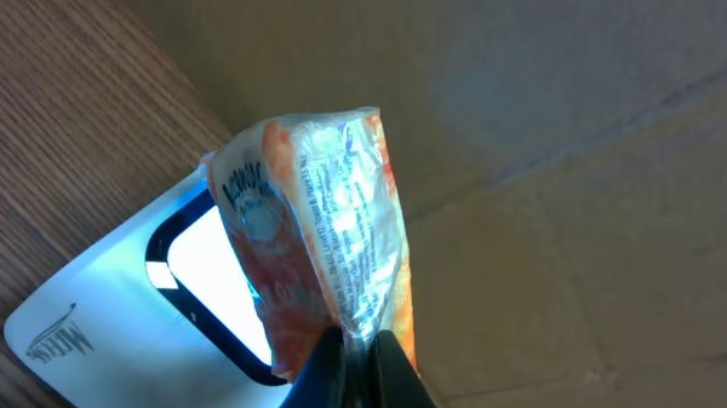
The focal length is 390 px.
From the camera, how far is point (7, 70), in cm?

Looks like 17.9 cm.

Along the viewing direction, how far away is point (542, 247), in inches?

The camera is 8.7 in from point (542, 247).

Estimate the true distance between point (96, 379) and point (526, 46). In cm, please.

The distance is about 21.5 cm.

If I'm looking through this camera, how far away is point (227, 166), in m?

About 0.091 m from the camera.

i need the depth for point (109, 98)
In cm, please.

About 20.7 cm from the camera.

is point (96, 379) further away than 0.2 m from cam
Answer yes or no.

No

